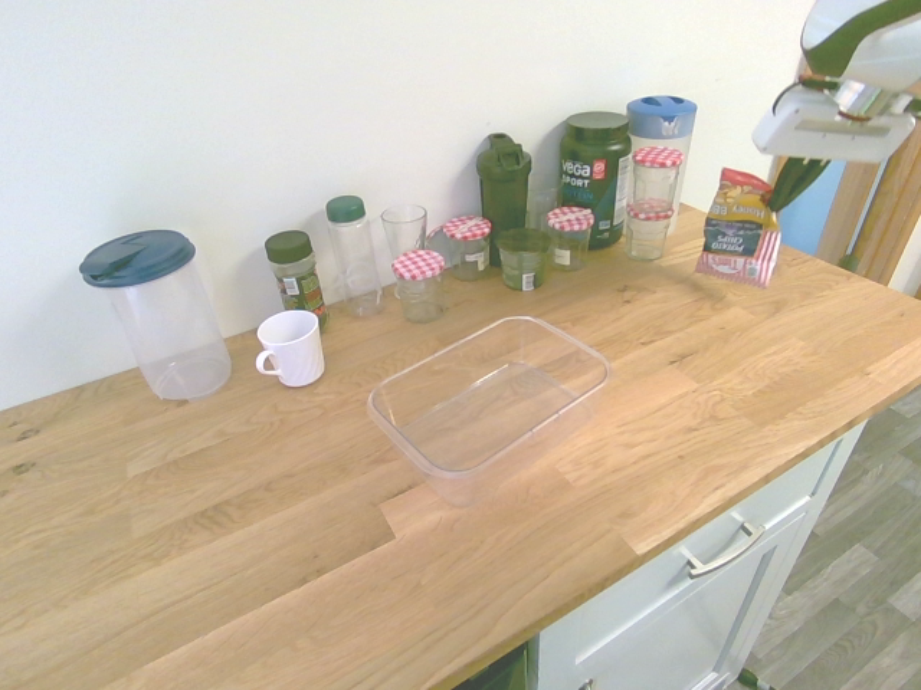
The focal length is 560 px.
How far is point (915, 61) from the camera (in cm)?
55.2
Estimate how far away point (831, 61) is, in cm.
56.9
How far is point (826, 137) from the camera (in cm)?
73.1
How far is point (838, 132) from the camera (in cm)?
73.0
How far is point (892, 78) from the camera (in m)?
0.569
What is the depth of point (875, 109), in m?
0.675
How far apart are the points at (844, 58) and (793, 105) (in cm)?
14.1
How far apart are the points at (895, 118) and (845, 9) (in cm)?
22.8
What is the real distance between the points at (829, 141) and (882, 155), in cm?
9.5
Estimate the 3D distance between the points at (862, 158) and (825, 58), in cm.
26.3
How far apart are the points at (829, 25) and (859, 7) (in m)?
0.033
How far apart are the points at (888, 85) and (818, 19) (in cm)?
10.0
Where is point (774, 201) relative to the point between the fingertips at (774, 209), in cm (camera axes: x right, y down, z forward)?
-0.8, -0.7, -1.4
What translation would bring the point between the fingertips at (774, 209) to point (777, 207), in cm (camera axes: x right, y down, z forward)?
-0.5, 0.2, -1.7
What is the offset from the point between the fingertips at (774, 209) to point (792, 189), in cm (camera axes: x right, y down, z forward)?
0.0, -1.8, -4.4
